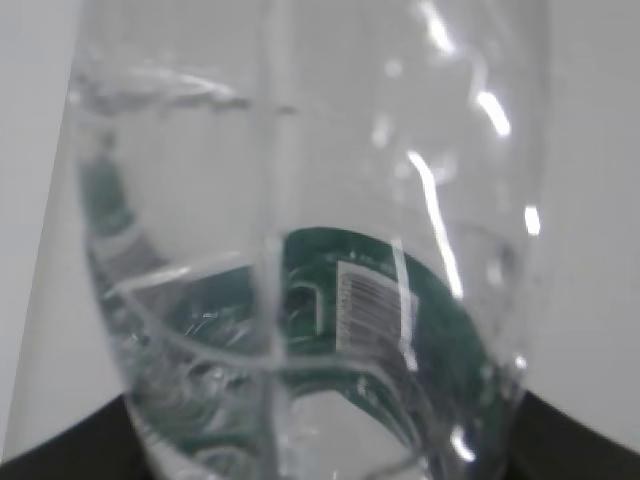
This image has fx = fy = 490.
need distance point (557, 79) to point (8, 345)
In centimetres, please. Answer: Somewhere around 46.9 centimetres.
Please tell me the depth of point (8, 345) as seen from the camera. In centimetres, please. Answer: Approximately 38.4 centimetres.
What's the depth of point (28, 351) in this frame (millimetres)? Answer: Somewhere near 385 millimetres.
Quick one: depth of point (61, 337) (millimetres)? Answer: 392 millimetres.
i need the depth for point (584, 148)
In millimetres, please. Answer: Maybe 356 millimetres.
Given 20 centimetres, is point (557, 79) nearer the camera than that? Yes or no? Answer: No
